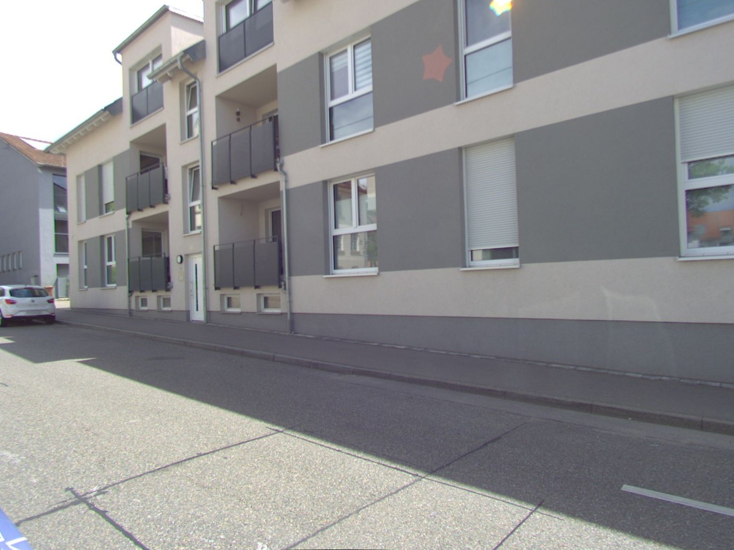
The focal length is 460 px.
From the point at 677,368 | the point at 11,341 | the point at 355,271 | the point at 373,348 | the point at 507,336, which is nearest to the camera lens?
the point at 677,368

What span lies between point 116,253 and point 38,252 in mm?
17619

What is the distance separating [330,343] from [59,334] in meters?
9.42

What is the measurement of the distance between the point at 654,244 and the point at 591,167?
1.36 m

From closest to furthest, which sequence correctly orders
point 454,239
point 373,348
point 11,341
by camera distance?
1. point 454,239
2. point 373,348
3. point 11,341

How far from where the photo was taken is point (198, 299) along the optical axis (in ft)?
46.0

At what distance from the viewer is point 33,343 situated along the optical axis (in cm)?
1142

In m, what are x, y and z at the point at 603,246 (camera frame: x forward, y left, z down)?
(6.86, -3.43, -0.40)

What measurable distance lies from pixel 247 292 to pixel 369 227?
4.29m

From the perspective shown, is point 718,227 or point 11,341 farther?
point 11,341

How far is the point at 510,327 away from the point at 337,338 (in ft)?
12.9

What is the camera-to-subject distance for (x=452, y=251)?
8333 mm

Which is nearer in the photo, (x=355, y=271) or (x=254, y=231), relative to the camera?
(x=355, y=271)

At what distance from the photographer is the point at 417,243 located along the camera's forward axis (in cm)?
878

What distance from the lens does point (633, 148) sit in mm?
6576

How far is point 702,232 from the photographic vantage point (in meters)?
6.39

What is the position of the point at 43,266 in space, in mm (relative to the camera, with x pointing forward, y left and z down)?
(29726, 21852, -539)

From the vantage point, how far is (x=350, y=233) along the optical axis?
10099mm

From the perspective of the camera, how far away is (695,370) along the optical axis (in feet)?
20.3

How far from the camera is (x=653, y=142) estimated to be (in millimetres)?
6440

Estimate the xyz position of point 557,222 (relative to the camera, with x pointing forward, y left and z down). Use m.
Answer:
(7.21, -2.91, -0.78)

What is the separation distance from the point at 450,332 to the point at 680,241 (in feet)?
12.0

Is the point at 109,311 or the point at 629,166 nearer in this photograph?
the point at 629,166
